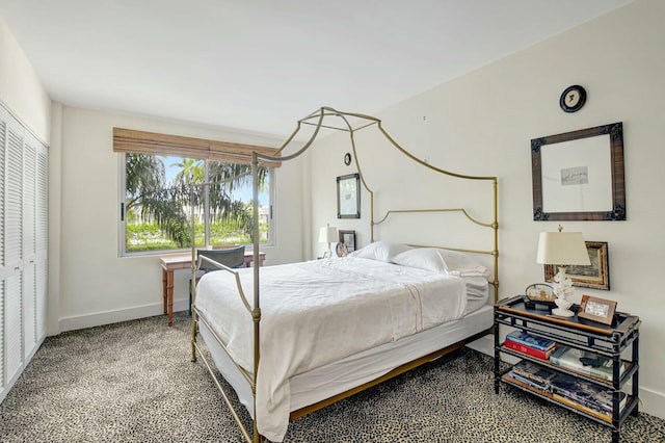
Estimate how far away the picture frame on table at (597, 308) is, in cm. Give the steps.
Edge pixels: (579, 305), (615, 313)
Actual size ≈ 22.2 cm
Size in pixels = √((615 − 579)² + (313 − 305)²) = 37 px
Focal length ≈ 310 px
Distance = focal length × actual size ÷ size in pixels = 310 × 22.2 ÷ 37 = 186.0 cm
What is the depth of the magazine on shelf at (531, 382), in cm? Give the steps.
Edge pixels: (507, 374), (548, 382)
Actual size ≈ 27.5 cm
Size in pixels = √((548 − 507)² + (382 − 374)²) = 42 px
Distance = focal length × actual size ÷ size in pixels = 310 × 27.5 ÷ 42 = 203.0 cm
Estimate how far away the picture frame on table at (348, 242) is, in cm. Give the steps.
Edge pixels: (349, 230), (349, 252)
Actual size ≈ 32.5 cm
Size in pixels = 252 − 230 = 22 px
Distance = focal length × actual size ÷ size in pixels = 310 × 32.5 ÷ 22 = 458.0 cm
